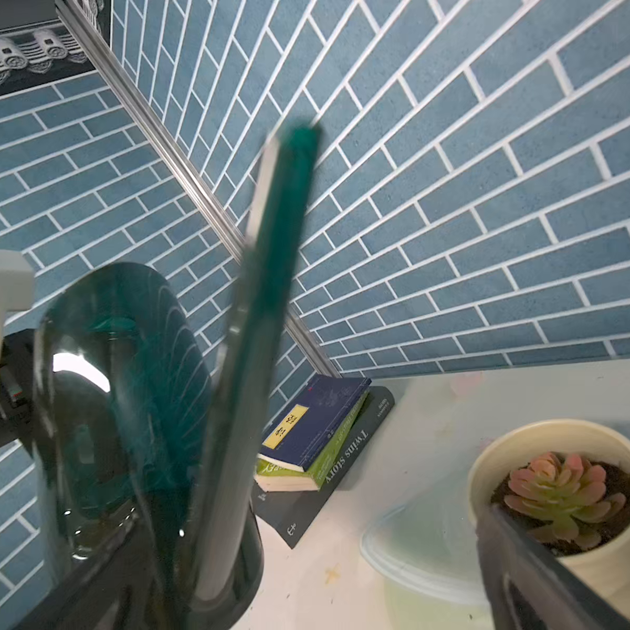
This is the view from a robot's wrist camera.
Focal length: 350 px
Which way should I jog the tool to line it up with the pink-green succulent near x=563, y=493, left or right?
Right

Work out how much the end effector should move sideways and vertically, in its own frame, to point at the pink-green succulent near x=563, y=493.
Right by 160 mm, down by 97 mm

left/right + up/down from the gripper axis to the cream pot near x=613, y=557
Right by 150 mm, down by 83 mm

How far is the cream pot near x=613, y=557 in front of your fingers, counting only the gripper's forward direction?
46 mm

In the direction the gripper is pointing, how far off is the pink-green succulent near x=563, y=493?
93 mm

